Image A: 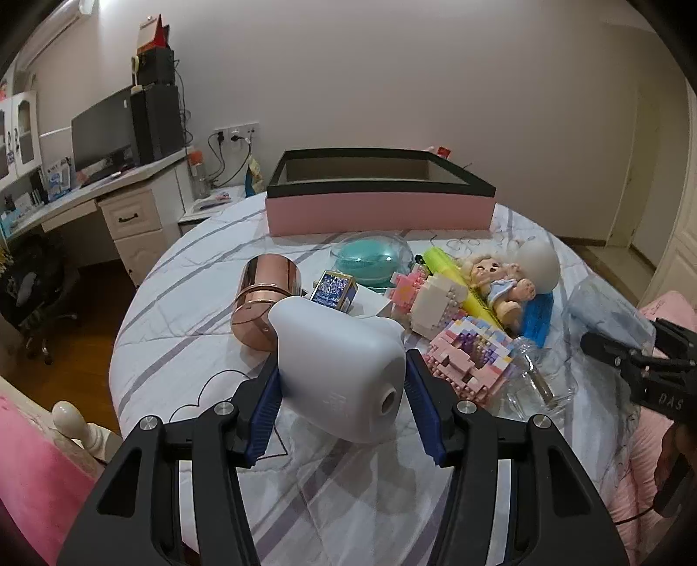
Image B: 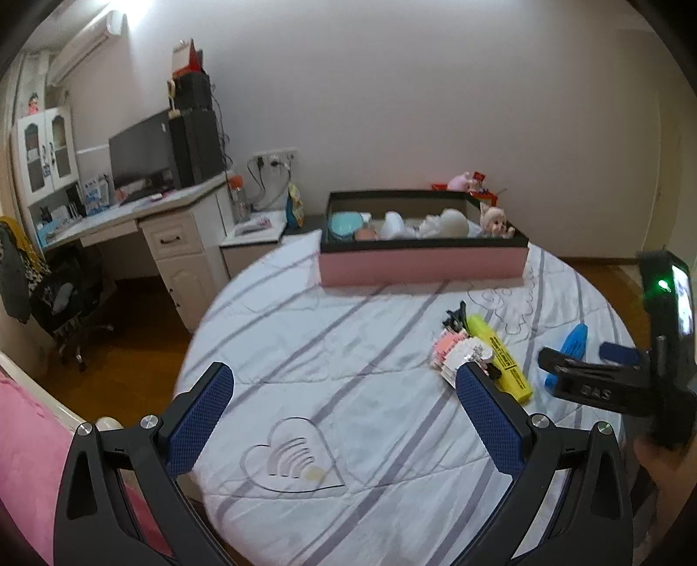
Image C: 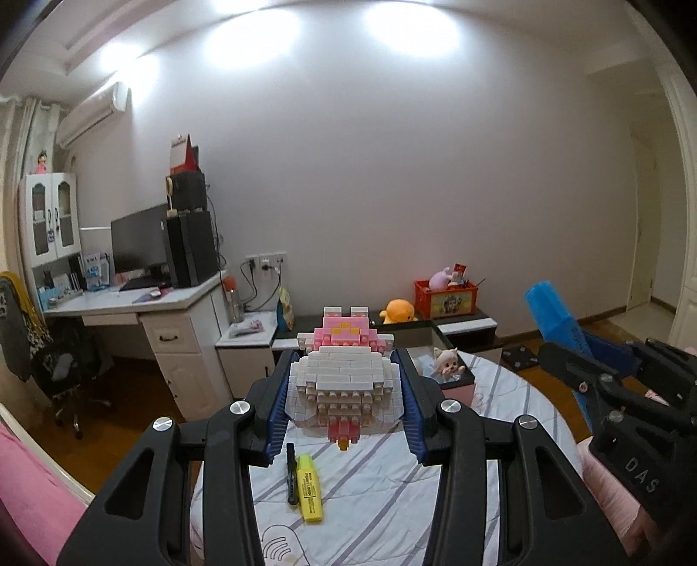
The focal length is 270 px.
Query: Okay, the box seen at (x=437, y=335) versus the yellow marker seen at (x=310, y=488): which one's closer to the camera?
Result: The yellow marker.
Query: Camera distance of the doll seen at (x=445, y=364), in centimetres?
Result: 39.9 cm.
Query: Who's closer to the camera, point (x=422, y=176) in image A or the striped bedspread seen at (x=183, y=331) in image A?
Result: The striped bedspread seen at (x=183, y=331) in image A.
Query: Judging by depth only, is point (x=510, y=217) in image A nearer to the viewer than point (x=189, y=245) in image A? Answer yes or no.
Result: No.
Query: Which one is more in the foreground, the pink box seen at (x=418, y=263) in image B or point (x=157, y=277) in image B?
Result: The pink box seen at (x=418, y=263) in image B.
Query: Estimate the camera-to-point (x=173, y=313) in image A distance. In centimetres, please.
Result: 18.7 cm.
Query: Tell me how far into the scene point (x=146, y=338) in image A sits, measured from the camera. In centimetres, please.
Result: 16.3 cm.
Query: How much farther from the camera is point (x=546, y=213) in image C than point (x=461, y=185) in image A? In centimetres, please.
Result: 118.2 cm.
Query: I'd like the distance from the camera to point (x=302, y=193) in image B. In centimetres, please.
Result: 141.0 cm.
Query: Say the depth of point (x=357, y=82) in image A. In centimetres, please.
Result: 107.1 cm.
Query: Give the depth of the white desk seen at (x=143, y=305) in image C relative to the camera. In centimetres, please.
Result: 97.7 cm.
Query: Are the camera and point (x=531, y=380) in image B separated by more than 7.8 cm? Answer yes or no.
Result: Yes.
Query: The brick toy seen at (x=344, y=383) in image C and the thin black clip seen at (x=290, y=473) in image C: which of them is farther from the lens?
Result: The thin black clip.
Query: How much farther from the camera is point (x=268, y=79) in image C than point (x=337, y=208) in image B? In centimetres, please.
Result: 70.2 cm.
